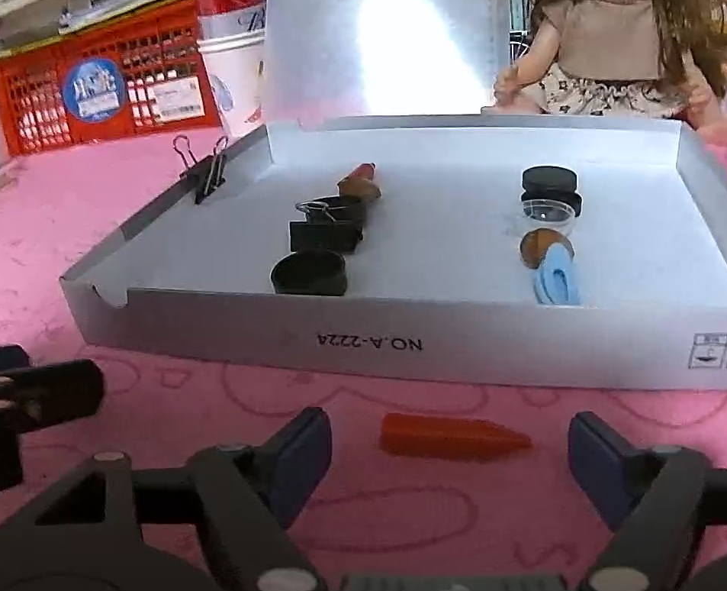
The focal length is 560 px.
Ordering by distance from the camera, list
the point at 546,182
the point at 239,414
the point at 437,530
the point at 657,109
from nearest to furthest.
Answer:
the point at 437,530 < the point at 239,414 < the point at 546,182 < the point at 657,109

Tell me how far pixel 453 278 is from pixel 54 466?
18.7 centimetres

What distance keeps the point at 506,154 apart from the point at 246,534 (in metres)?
0.337

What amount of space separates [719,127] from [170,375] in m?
0.415

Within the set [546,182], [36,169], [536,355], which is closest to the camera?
[536,355]

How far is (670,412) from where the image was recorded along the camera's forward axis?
0.167m

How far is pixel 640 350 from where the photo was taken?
166 millimetres

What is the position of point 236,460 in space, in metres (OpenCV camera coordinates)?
(-0.023, 0.028, 0.095)

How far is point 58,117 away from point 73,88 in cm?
5.0

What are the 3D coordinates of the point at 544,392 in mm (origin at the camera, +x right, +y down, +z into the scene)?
(61, 33, 185)

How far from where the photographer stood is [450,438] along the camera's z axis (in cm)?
16.7

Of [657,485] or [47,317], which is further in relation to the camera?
[47,317]

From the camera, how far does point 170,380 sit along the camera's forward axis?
0.222m

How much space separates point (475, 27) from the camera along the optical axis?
1.501 ft

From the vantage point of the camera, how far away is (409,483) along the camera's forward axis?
0.537ft

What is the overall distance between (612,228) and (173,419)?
226 mm

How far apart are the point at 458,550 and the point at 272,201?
259mm

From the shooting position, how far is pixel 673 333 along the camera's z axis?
0.521ft

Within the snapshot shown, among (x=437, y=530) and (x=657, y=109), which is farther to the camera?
(x=657, y=109)

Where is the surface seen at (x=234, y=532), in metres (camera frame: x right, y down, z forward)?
(-0.018, 0.031, 0.070)

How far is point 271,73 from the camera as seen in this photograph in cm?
49.1

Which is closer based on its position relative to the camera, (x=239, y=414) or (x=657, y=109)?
(x=239, y=414)

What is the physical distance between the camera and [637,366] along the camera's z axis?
0.169 meters
